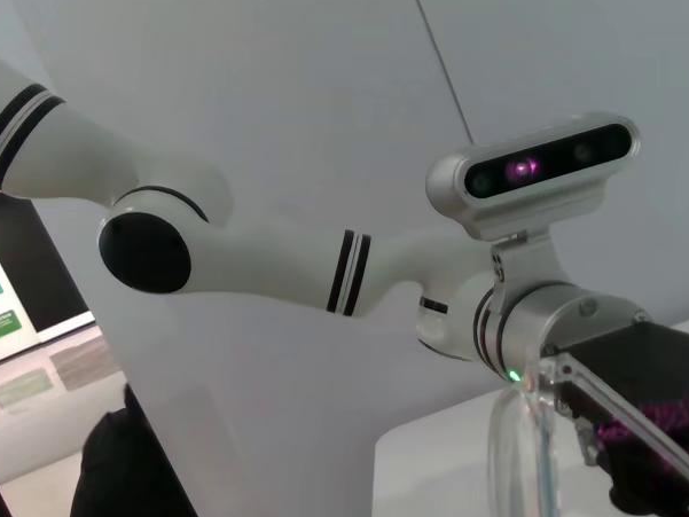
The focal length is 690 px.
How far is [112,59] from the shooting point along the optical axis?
70.4 cm

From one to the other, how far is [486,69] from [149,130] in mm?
348

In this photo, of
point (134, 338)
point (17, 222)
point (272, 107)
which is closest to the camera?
point (272, 107)

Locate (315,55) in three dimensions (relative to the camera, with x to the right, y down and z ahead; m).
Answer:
(-0.029, -0.203, 0.695)

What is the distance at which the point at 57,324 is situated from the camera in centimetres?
417.7

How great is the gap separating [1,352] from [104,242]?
3.85 metres

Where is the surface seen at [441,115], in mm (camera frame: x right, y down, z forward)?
(99, -146, 706)

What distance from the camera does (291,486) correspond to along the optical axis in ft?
2.73

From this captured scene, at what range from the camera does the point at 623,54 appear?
0.69 m

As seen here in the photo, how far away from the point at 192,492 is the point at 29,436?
2.18m

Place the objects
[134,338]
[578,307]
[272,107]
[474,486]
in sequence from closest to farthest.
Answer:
[578,307], [474,486], [272,107], [134,338]

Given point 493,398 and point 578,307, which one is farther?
point 493,398

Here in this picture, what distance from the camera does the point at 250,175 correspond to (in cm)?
73.0

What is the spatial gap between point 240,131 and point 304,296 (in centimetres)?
34.4

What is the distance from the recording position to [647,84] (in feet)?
2.28

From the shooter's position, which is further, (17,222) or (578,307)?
(17,222)

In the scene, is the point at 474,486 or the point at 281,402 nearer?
the point at 474,486

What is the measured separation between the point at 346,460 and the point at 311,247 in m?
0.47

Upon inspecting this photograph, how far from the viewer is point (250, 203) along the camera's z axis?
740 millimetres

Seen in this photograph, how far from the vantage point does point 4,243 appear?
153.37 inches

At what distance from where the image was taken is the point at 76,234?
132.3 centimetres

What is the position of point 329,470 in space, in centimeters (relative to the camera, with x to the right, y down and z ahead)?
(-1.7, 25.0, 82.4)

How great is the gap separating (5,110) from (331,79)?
14.33 inches
